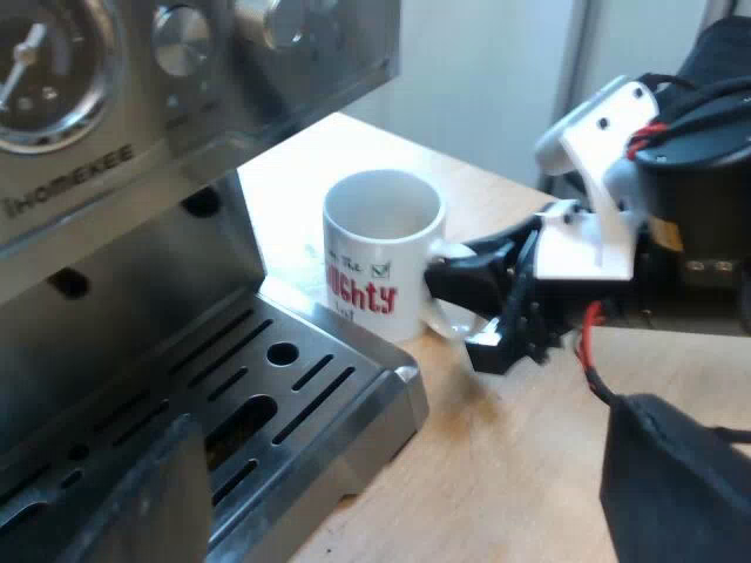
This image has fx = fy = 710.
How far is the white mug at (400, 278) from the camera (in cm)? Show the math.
Actual span ≈ 11.9 cm
Edges: (394, 170), (404, 339)
Apparent span = sqrt((404 - 394)^2 + (339 - 170)^2) = 169 px
Distance = focal length * actual span / apparent span = 710 * 11.9 / 169 = 50.0 cm
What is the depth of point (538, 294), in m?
0.382
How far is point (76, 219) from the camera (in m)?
0.197
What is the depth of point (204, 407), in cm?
37.7
